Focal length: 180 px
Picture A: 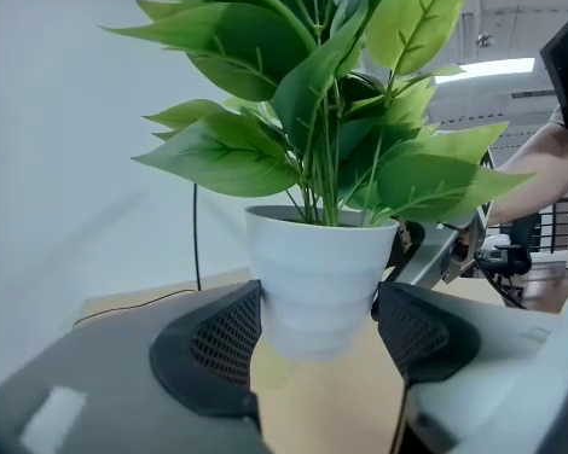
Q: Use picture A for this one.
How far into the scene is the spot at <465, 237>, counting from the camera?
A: Roughly 4.6 inches from the viewpoint.
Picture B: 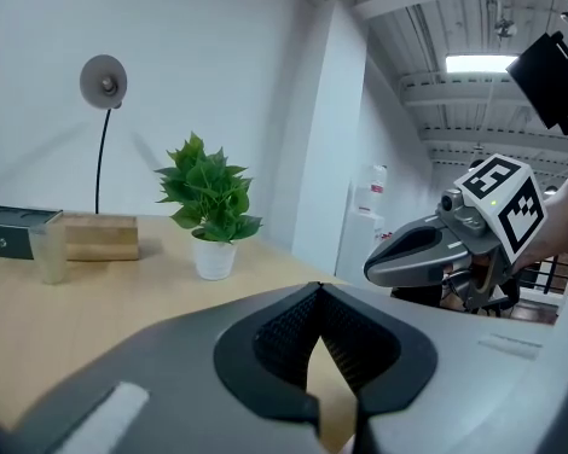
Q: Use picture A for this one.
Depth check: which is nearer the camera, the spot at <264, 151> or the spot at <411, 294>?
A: That would be the spot at <411, 294>.
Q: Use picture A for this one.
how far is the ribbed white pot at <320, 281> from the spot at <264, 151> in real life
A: Close to 2.7 inches.
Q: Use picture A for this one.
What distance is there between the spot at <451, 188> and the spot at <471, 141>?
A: About 1.0 inches, straight-line.
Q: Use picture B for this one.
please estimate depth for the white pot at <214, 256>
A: The camera is 14.9 inches from the white pot at <214, 256>.
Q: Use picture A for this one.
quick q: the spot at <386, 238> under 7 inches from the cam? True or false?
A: true
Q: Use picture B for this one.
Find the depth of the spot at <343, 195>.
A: Its depth is about 49.3 inches.
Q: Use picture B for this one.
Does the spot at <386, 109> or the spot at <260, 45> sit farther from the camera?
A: The spot at <386, 109>, I'd say.
